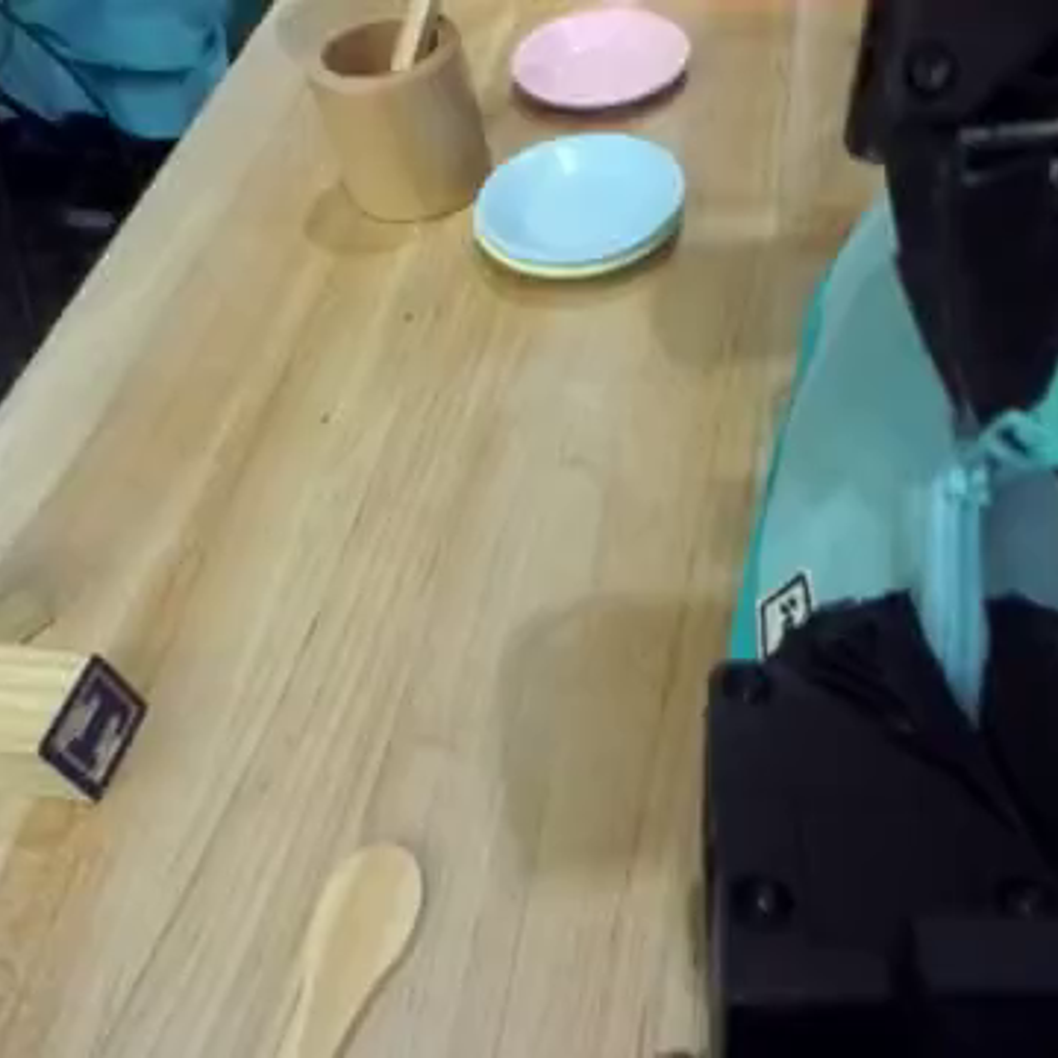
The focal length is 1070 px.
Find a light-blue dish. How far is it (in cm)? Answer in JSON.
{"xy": [583, 195], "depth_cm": 41.1}
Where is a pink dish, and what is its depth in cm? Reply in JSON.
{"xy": [609, 54], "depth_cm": 48.1}
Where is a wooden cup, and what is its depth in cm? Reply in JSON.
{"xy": [407, 130], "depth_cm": 39.6}
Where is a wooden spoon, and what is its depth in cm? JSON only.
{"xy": [365, 912], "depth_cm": 25.2}
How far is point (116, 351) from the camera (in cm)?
39.1
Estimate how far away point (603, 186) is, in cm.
41.3
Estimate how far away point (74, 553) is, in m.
0.332
